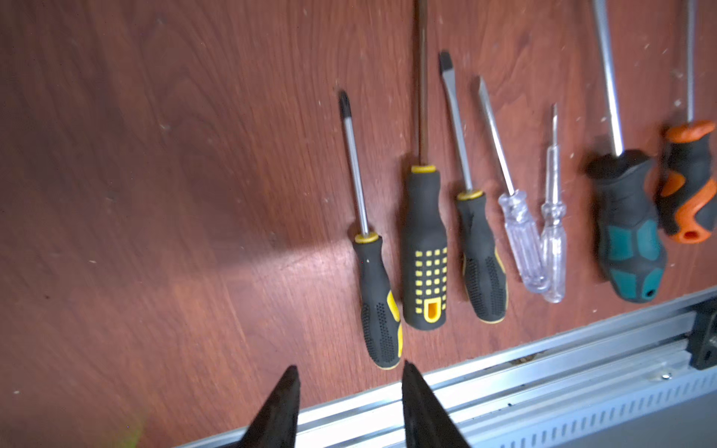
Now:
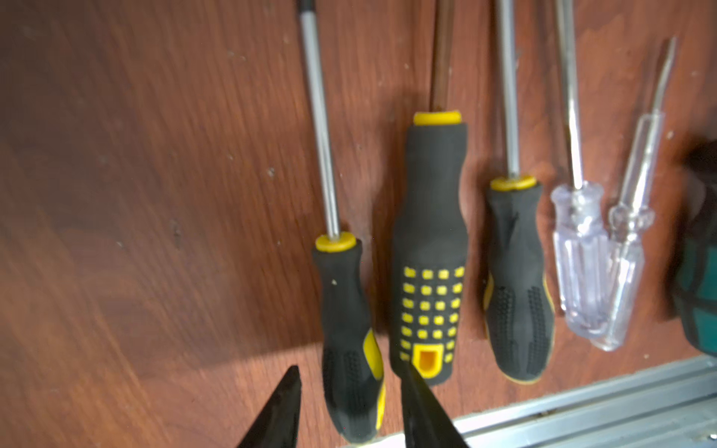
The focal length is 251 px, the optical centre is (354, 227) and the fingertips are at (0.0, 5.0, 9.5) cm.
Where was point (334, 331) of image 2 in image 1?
[369, 292]
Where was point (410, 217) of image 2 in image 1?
[411, 221]
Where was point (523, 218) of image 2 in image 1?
[477, 215]
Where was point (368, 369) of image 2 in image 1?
[391, 314]
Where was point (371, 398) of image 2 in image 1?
[394, 333]
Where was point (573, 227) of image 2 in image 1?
[513, 218]
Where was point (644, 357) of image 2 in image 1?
[593, 312]
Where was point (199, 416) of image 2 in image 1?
[280, 362]
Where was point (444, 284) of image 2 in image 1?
[438, 258]
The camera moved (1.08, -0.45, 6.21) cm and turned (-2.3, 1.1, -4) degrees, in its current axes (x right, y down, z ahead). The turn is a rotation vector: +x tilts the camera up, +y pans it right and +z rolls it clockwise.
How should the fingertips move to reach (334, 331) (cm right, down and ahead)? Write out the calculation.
Same point in image 1: (369, 292)
Lens distortion: small
Corrected for the turn = (369, 292) rotated by (2.3, -1.1, 4) degrees = (360, 282)
Disparity in y = 282 - 331 = -49 px
Pixels from centre = 282 - 227 = 55 px
Depth = (focal length · move down - pixels from centre · move ahead) / disparity = (251 · (-0.45) - 55 · 6.21) / (-49) = (-112.95 - 341.55) / (-49) = -454.5 / (-49) = 9.3 cm
Right of the camera ≈ -0.7 cm
Down from the camera ≈ 3.6 cm
Offset = (right, down, depth) - fingertips = (-0.7, 3.6, 9.3) - (0.0, 5.0, 9.5) = (-0.7, -1.4, -0.2) cm
Between the fingers? maybe
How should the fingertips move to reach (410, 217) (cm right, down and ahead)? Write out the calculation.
Same point in image 1: (411, 221)
Lens distortion: small
Corrected for the turn = (411, 221) rotated by (2.3, -1.1, 4) degrees = (407, 215)
Disparity in x = 407 - 410 = -3 px, too small to triangulate
Depth ≈ 8.4 cm
Right of the camera = (x - centre x) · depth / focal length = (410 - 354) · 8.4 / 251 = 1.9 cm
Down from the camera = (y - centre y) · depth / focal length = (217 - 227) · 8.4 / 251 = -0.3 cm
Offset = (right, down, depth) - fingertips = (1.9, -0.3, 8.4) - (0.0, 5.0, 9.5) = (1.9, -5.3, -1.1) cm
Between the fingers? no
